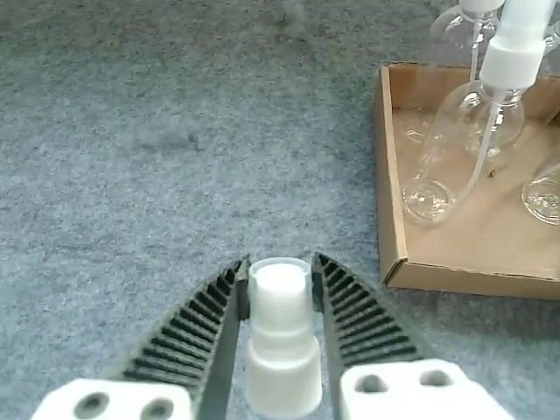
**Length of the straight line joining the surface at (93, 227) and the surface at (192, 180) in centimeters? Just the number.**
7.1

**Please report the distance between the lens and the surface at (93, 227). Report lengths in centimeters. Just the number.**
26.0

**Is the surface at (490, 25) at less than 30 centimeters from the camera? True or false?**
true

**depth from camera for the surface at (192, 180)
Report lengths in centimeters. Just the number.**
27.8

